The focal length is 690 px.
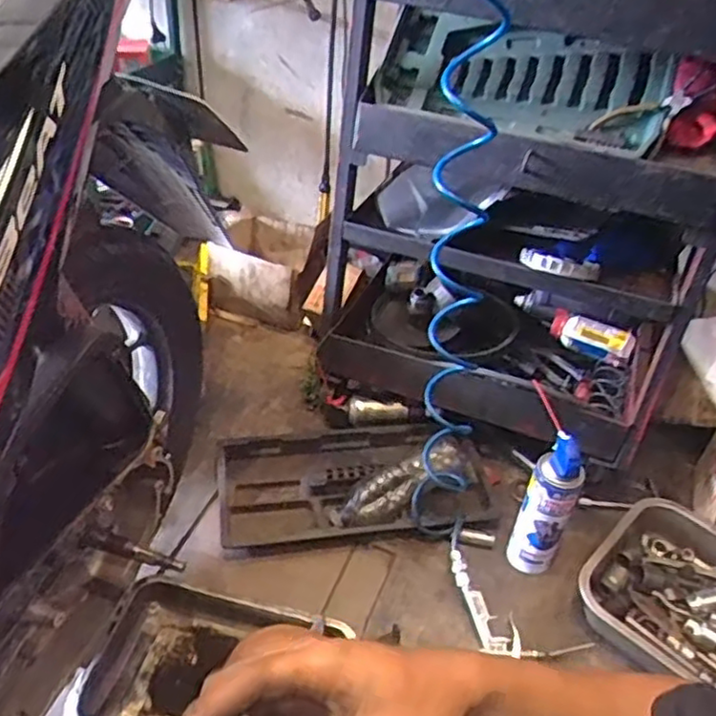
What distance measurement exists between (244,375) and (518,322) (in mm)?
568

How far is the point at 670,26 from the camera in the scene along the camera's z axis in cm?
77.4

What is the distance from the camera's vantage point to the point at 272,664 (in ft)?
1.04

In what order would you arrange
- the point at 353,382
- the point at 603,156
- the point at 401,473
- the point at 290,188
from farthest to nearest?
the point at 290,188, the point at 353,382, the point at 401,473, the point at 603,156

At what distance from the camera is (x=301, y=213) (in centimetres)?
190.0

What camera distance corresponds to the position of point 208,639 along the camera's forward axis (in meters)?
0.95

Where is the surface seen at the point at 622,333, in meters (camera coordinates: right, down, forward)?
(0.481, -0.044, 1.244)

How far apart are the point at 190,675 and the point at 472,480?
54.2 centimetres

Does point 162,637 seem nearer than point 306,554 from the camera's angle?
Yes

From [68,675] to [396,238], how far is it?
721 millimetres

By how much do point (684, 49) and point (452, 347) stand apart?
0.66 metres

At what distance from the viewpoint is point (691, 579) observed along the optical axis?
3.503 feet

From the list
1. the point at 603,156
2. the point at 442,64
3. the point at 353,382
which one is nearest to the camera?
the point at 603,156

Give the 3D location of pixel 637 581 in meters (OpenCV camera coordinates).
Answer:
(0.424, 0.340, 1.040)

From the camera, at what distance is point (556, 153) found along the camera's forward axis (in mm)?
893

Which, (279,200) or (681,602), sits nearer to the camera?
(681,602)

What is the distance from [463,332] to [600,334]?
251 millimetres

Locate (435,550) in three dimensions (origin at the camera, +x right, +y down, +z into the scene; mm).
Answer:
(124, 306, 1090)

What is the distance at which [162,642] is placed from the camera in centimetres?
92.8

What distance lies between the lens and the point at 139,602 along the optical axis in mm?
951

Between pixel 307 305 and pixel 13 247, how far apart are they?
1.04 metres

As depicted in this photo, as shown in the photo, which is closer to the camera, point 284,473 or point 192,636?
point 192,636

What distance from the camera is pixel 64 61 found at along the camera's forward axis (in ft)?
1.26
